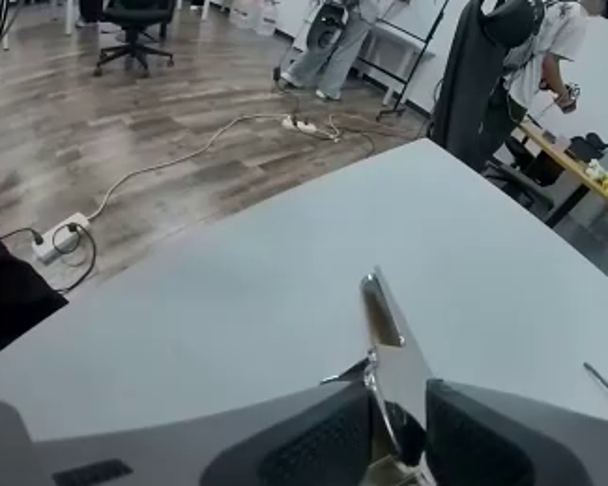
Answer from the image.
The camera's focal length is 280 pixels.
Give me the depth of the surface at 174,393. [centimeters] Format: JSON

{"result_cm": 12.3}

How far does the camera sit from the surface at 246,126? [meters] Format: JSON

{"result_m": 1.844}

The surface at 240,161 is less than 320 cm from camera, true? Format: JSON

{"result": true}

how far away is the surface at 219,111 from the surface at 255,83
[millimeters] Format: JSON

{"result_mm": 713}

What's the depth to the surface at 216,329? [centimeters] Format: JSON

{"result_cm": 14.8}

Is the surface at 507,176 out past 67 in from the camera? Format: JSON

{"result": false}

